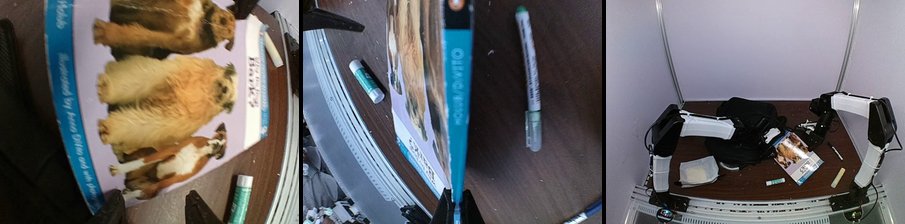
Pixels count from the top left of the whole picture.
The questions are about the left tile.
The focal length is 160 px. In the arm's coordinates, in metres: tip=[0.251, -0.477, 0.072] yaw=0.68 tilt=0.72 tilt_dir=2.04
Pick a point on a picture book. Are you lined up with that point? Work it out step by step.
Picture book: at (163, 93)
Spot straight below the gripper: (151, 192)
Offset right in the picture ~ 0.002 m
Offset up in the picture ~ 0.064 m
Picture right, in the arm's axes = (cos(yaw), sin(yaw)) = (cos(0.68), sin(0.68)) = (0.778, 0.629)
Picture up, in the arm's axes = (-sin(yaw), cos(yaw)) = (-0.629, 0.778)
Move = offset right * picture right + offset up * picture up = 0.002 * (0.778, 0.629) + 0.064 * (-0.629, 0.778) = (-0.039, 0.051) m
New position = tip + move = (0.251, -0.477) + (-0.039, 0.051) = (0.212, -0.426) m
Distance to move = sqrt((-0.039)**2 + 0.051**2) = 0.064 m
Lined up (within 0.02 m)? 0.064 >= 0.02, so no
